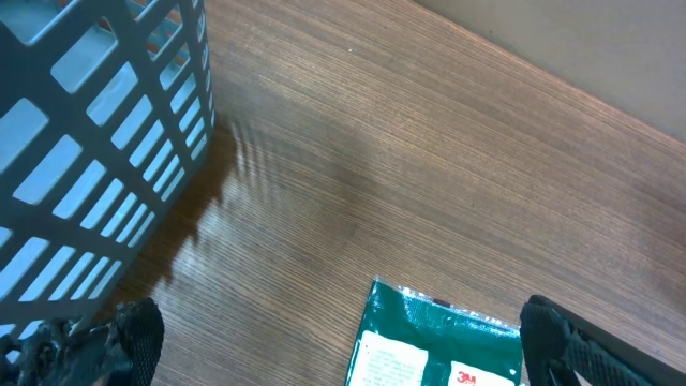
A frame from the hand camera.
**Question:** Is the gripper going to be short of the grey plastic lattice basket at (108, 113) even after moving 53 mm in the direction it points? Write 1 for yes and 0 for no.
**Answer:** 1

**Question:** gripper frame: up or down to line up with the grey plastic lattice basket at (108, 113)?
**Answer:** Move up.

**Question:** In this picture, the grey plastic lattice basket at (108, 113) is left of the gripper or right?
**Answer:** Left, I think.

